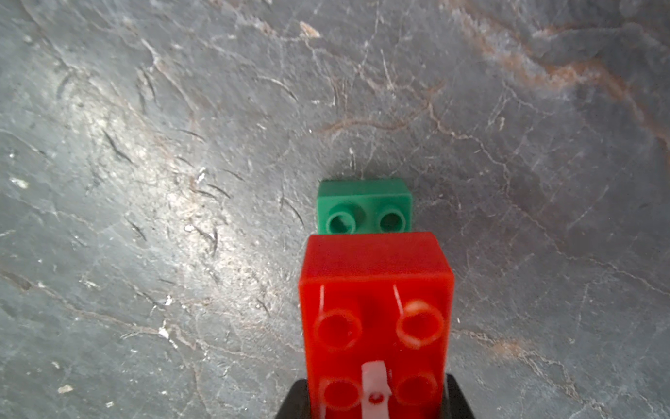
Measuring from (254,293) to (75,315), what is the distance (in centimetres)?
7.4

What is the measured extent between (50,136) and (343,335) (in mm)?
122

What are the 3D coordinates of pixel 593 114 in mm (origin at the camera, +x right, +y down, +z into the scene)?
(98, -33, 115)

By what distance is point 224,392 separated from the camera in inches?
6.16

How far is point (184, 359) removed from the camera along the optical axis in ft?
0.495

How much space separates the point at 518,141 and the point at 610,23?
0.151ft

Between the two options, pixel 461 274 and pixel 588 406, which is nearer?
pixel 461 274

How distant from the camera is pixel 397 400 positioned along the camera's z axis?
2.86 inches

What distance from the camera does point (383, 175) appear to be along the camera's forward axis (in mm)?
124

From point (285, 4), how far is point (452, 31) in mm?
55

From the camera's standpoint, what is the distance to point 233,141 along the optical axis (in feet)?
0.399

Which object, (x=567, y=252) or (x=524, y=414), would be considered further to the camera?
(x=524, y=414)

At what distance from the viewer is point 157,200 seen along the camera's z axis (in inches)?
5.08

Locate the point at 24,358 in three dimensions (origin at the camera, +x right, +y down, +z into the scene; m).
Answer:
(-0.132, 0.060, 0.151)

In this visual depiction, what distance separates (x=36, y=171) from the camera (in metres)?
0.127

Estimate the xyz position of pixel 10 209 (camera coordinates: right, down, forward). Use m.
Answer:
(-0.117, 0.000, 0.131)

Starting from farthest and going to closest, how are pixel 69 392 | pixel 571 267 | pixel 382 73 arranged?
1. pixel 69 392
2. pixel 571 267
3. pixel 382 73

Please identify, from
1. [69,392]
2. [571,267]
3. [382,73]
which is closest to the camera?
[382,73]

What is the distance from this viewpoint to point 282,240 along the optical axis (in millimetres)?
133

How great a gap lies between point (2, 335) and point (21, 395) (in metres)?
0.030

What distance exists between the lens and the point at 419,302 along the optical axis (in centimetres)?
6.8

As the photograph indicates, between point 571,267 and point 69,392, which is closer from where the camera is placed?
point 571,267

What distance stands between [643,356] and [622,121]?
11.6 cm
